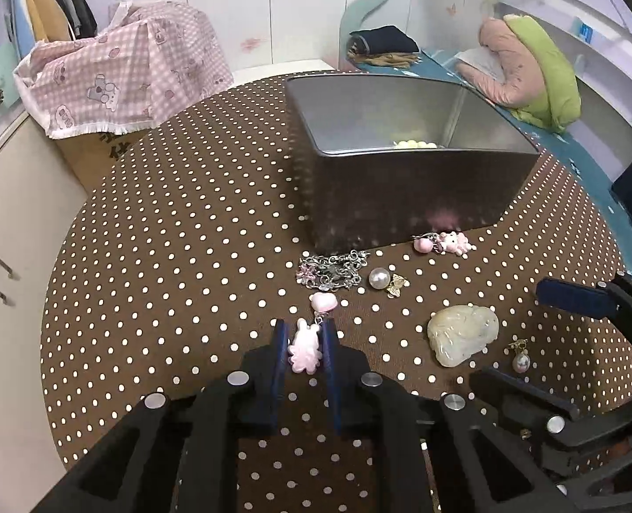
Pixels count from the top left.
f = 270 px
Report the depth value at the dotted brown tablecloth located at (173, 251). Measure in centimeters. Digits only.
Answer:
15.8
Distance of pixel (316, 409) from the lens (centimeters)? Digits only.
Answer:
11.2
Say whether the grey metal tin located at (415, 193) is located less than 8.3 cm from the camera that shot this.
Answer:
No.
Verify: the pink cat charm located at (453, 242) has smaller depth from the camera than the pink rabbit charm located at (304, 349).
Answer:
No.
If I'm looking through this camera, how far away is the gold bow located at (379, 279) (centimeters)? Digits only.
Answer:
14.1
